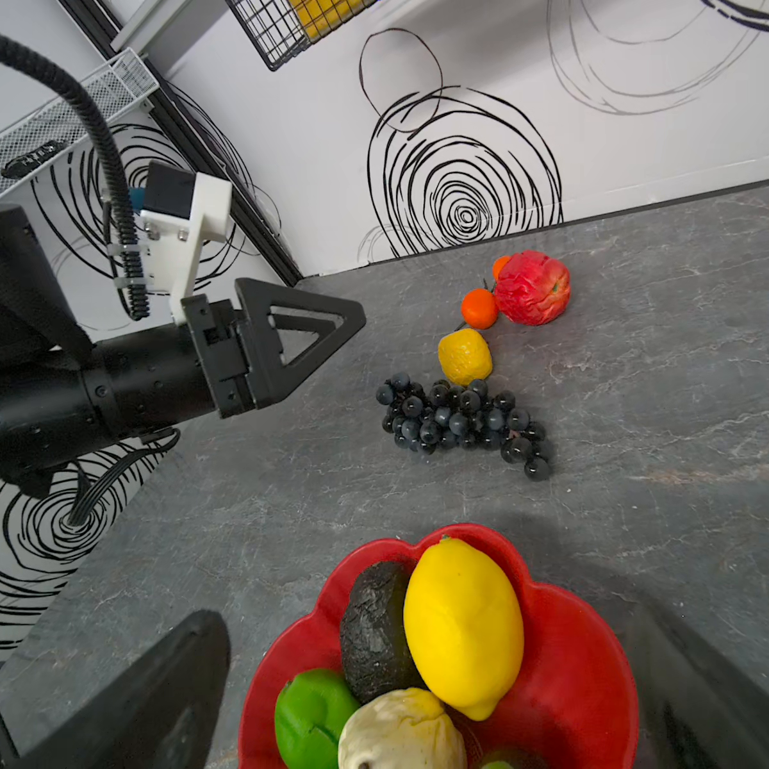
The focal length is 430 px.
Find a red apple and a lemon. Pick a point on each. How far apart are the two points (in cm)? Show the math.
Red apple: pixel (532, 284), depth ≈ 41.8 cm
Lemon: pixel (460, 610), depth ≈ 23.8 cm
Offset across the image ≈ 22.3 cm
Depth offset = 41.8 - 23.8 = 18.0 cm
Distance = √(offset across the image² + depth offset²) = √(22.3² + 18.0²) = 28.7 cm
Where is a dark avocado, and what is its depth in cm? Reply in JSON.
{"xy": [379, 666], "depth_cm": 26.0}
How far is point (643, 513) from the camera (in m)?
0.296
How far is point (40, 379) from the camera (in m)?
0.220
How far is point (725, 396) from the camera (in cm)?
31.9
